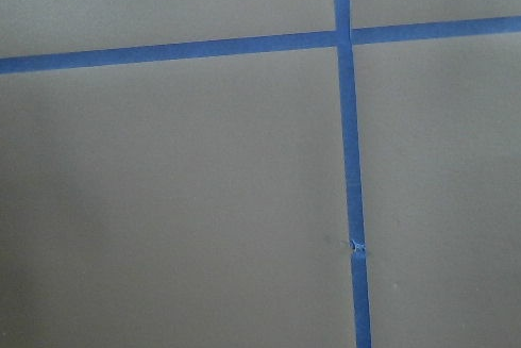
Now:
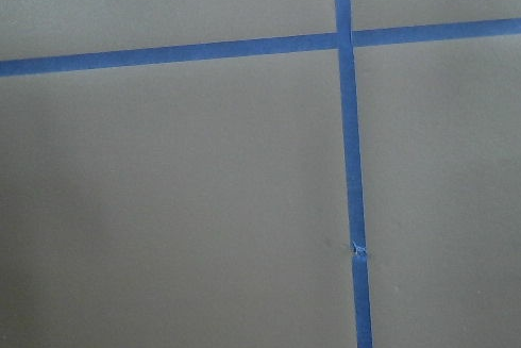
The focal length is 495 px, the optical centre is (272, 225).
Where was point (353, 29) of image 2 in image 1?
[352, 27]
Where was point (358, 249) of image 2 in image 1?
[357, 246]
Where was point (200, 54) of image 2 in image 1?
[199, 52]
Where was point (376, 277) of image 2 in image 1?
[375, 274]
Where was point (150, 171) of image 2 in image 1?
[149, 169]
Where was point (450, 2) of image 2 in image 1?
[449, 0]
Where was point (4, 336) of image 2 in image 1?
[4, 333]
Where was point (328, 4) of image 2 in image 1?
[327, 2]
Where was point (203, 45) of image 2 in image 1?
[203, 42]
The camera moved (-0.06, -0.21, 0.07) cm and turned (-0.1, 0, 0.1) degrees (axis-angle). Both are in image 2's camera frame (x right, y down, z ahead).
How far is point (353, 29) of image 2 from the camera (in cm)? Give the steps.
Same point in image 1: (352, 27)
Lens distortion: small
Corrected for the turn = (352, 27) rotated by (0.1, 0, -0.1) degrees = (352, 26)
Parallax in y = 26 - 29 = -3 px, too small to triangulate
Estimated depth ≈ 31.3 cm
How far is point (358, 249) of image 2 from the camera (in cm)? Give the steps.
Same point in image 1: (357, 246)
Lens distortion: small
Corrected for the turn = (357, 246) rotated by (0.1, 0, -0.1) degrees = (357, 245)
Parallax in y = 245 - 249 = -4 px, too small to triangulate
Estimated depth ≈ 32.1 cm
